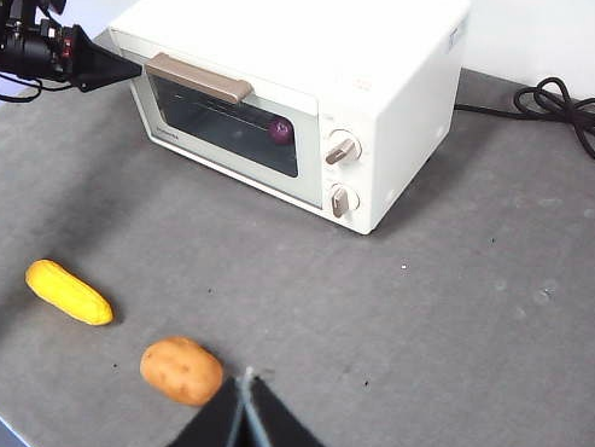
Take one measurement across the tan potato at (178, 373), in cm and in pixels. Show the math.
True size ≈ 5.9 cm
Edges: (163, 393), (200, 347)
Apparent size = √((200 - 163)² + (393 - 347)²) = 59 px
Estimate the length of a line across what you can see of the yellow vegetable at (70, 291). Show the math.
True size ≈ 4.1 cm
Edges: (59, 309), (79, 280)
Apparent size = √((79 - 59)² + (309 - 280)²) = 35 px
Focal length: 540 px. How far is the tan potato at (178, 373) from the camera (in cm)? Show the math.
Depth = focal length × true size / apparent size = 540 × 5.9 / 59 = 54.0 cm
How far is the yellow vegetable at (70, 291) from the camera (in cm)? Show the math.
Depth = focal length × true size / apparent size = 540 × 4.1 / 35 = 63.3 cm
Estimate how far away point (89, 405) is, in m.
0.59
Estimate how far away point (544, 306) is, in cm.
58.8
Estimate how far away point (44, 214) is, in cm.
76.9
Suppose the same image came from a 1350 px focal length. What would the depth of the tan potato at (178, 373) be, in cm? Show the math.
Depth = focal length × true size / apparent size = 1350 × 5.9 / 59 = 135.0 cm
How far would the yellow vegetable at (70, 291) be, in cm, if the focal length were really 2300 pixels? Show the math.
Depth = focal length × true size / apparent size = 2300 × 4.1 / 35 = 269.4 cm
